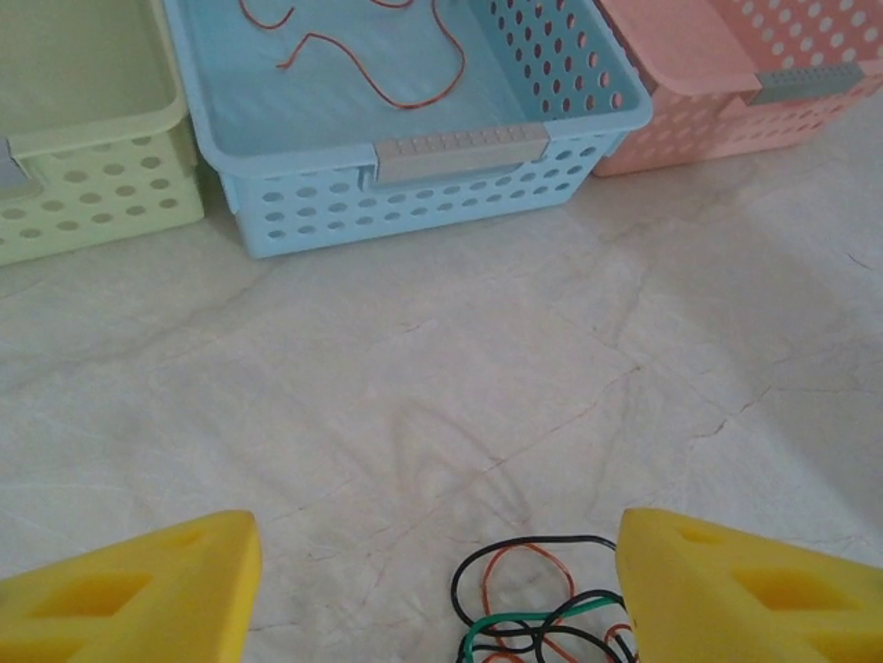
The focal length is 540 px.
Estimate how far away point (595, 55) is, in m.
0.290
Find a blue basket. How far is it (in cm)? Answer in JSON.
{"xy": [323, 166], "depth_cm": 20.9}
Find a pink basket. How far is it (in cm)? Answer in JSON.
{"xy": [742, 76], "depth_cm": 28.1}
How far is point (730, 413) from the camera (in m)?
0.296
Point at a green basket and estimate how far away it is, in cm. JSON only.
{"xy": [97, 141], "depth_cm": 19.7}
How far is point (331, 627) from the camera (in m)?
0.220
